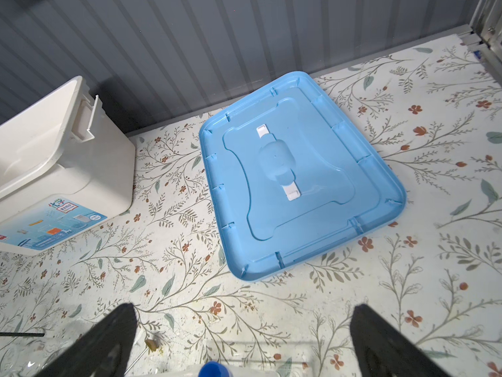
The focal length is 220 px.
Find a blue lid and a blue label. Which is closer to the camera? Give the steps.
Blue lid: pixel (304, 187), depth ≈ 33.1 cm
Blue label: pixel (58, 218), depth ≈ 41.1 cm
Comparison: 33.1 < 41.1
Closer: blue lid
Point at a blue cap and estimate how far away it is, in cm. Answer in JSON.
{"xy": [214, 375], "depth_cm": 12.5}
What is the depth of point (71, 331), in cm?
36.9
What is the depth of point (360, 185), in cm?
30.1
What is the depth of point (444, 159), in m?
0.28
